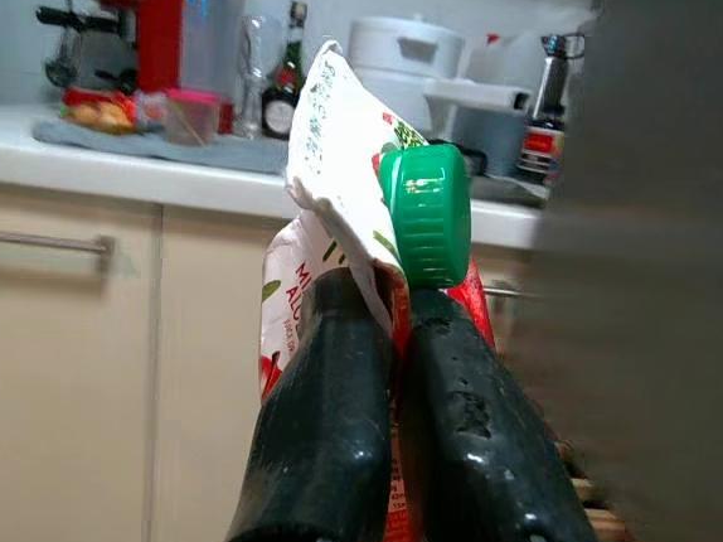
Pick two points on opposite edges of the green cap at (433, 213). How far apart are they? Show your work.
Physical span ≈ 2.6 cm
Endpoints: (416, 147), (453, 287)
Span in pixels = sqrt((453 - 416)^2 + (287 - 147)^2) = 145 px
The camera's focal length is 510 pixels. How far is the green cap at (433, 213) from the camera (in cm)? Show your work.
Depth = focal length * physical span / span in pixels = 510 * 2.6 / 145 = 9.1 cm
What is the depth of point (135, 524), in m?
0.626
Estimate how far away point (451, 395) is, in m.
0.062
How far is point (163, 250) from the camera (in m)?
0.523
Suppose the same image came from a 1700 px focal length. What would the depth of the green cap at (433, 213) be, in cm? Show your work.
Depth = focal length * physical span / span in pixels = 1700 * 2.6 / 145 = 30.5 cm
